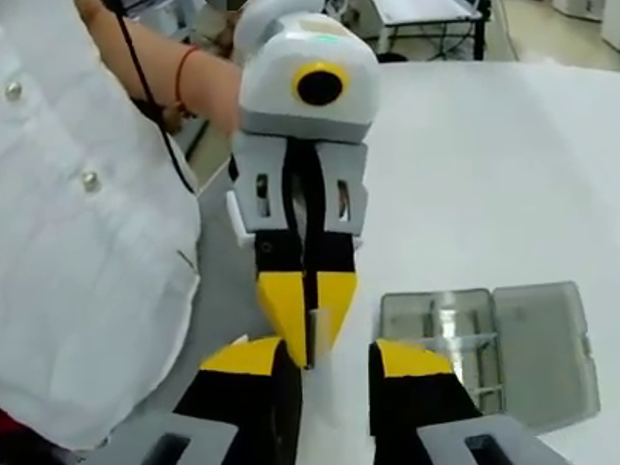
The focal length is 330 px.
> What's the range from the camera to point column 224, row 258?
33.7 centimetres
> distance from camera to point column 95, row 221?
18.3 centimetres
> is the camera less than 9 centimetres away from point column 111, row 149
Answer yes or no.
no
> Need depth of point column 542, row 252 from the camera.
34.7 centimetres
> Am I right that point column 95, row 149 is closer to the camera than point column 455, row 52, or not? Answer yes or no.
yes
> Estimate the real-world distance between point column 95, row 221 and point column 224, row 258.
16.6 centimetres
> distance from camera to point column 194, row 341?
27.7 centimetres
